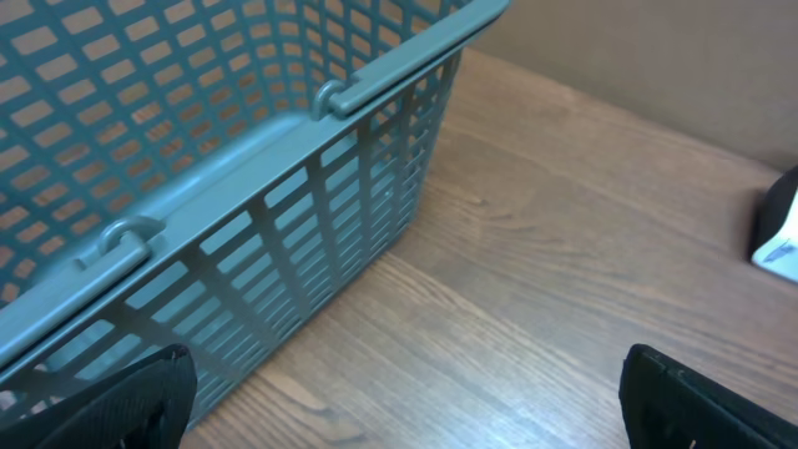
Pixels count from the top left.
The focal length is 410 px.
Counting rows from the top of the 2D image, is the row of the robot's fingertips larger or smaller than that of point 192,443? Smaller.
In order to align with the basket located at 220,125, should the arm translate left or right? Left.
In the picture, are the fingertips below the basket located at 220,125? Yes.
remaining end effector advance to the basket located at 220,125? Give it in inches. Around 15.2 inches.
